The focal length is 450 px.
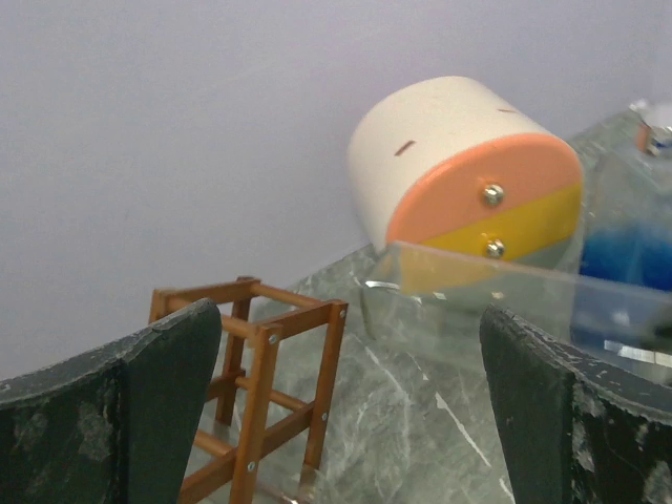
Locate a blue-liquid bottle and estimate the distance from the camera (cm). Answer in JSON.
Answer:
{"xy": [648, 210], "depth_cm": 30.7}

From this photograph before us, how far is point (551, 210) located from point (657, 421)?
0.455 m

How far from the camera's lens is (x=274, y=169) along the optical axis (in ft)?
1.962

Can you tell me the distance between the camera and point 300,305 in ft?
1.516

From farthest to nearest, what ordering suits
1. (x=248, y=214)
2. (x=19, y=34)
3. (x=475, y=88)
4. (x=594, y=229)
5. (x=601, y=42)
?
(x=601, y=42), (x=248, y=214), (x=475, y=88), (x=19, y=34), (x=594, y=229)

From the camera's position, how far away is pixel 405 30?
558mm

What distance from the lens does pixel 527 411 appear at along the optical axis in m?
0.103

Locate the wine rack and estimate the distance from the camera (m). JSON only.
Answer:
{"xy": [259, 389], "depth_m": 0.357}

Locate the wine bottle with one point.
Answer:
(511, 294)

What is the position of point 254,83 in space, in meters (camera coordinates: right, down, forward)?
(-0.092, -0.193, 0.527)

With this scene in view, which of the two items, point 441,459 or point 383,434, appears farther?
point 383,434

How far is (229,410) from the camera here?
0.516 meters

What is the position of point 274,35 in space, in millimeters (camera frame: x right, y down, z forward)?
(-67, -239, 506)

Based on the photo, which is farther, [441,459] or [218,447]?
[441,459]

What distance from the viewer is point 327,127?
1.941 ft

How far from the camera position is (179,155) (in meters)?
0.542

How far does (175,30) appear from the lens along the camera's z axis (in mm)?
470

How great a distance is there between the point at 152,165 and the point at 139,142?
3.1cm

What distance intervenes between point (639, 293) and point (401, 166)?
0.255 meters

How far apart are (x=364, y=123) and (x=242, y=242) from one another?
0.239m
